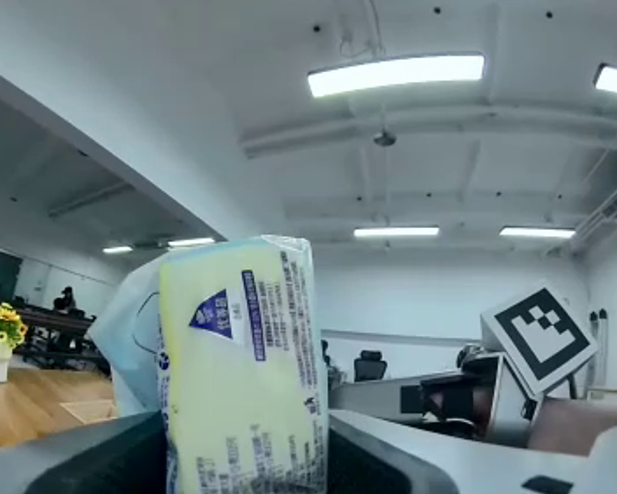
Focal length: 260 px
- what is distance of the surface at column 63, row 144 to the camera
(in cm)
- 296.1 cm
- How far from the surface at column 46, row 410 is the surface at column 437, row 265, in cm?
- 553.5 cm
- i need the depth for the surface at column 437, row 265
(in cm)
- 498.0 cm
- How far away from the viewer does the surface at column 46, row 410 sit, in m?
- 0.406 m
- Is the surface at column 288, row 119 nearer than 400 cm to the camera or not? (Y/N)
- Y
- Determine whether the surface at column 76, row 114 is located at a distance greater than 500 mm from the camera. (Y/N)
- Y
